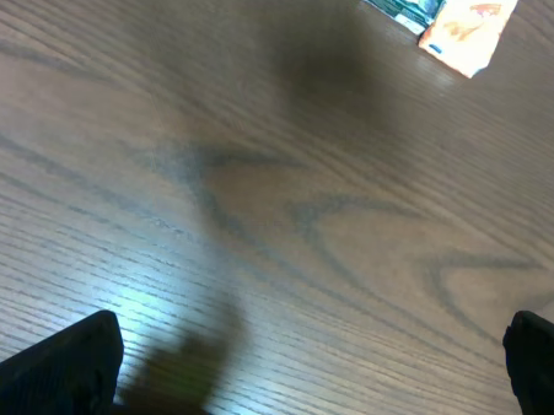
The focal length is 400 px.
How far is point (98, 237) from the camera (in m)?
0.25
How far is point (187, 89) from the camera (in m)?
0.27
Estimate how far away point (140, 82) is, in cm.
26.4
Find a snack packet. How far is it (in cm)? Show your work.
Location: (461, 38)
Edges: (443, 5), (498, 37)
Size in the image = √((498 − 443)² + (37 − 5)²) = 64 px
Actual size ≈ 5.0 cm
Distance = focal length × actual size / size in the image = 400 × 5.0 / 64 = 31.2 cm
